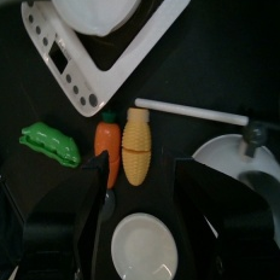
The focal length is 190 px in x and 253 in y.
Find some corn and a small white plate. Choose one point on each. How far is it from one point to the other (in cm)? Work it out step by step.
Corn: at (137, 147), depth ≈ 25.2 cm
Small white plate: at (142, 248), depth ≈ 30.3 cm
Offset in the image plane ≈ 12.4 cm
Depth offset = 30.3 - 25.2 = 5.1 cm
Straight-line distance = √(offset in the image plane² + depth offset²) = √(12.4² + 5.1²) = 13.4 cm
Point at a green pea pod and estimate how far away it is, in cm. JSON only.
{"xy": [50, 144], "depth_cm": 29.1}
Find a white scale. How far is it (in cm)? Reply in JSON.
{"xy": [98, 59], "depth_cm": 26.7}
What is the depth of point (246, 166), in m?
0.236
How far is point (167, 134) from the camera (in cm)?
26.6
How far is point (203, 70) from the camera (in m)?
0.243
